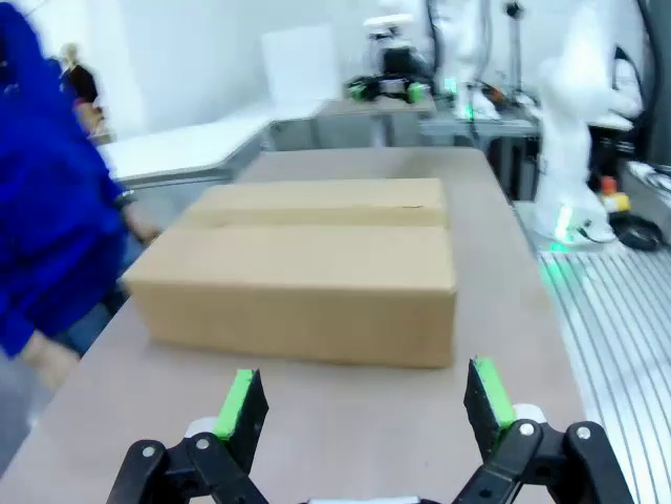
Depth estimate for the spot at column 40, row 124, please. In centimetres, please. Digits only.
45.6
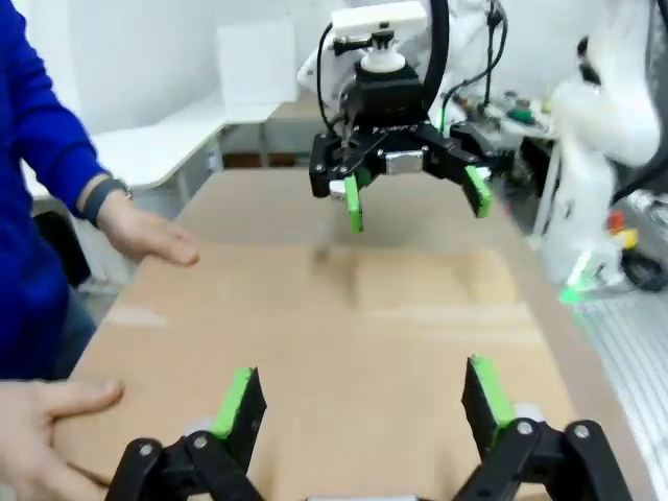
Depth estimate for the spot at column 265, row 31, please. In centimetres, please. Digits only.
165.3
